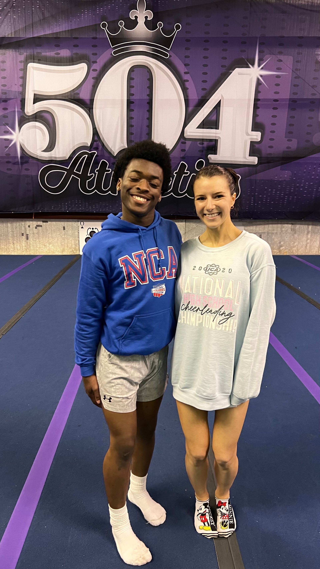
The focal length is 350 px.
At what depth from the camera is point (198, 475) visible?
5.24ft

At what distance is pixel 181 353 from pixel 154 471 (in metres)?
0.98

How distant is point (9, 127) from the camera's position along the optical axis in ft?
20.8

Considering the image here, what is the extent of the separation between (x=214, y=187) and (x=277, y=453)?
5.63 feet

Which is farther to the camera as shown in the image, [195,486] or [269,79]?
[269,79]

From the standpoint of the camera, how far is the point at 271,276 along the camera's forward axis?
134cm

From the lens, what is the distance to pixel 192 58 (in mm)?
6102

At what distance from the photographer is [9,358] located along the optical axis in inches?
127

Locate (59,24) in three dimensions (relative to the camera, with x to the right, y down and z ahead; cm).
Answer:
(-172, -446, 604)

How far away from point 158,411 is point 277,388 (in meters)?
1.02

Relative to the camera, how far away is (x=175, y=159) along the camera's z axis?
21.2ft

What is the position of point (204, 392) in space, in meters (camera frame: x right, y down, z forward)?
(0.18, 0.44, 1.44)

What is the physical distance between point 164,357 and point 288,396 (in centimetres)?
163

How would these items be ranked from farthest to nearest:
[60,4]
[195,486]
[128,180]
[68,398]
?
[60,4] → [68,398] → [195,486] → [128,180]

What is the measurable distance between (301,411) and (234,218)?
4520 millimetres

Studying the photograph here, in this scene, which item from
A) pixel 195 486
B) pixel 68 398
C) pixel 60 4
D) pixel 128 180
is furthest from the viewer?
pixel 60 4

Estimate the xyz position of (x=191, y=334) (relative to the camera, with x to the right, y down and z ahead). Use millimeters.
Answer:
(127, 203, 1438)

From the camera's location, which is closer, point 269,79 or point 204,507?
point 204,507

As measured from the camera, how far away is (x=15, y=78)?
6.16 m

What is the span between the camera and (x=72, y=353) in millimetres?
3340

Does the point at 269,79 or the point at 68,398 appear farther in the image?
the point at 269,79

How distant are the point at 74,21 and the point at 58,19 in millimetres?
266

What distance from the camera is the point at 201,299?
55.7 inches
